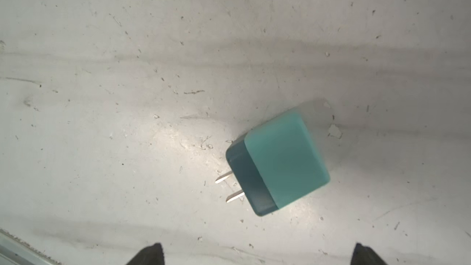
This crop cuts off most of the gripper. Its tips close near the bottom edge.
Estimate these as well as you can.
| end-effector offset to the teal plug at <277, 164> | 0.009 m to the right, 0.012 m up, 0.042 m forward |
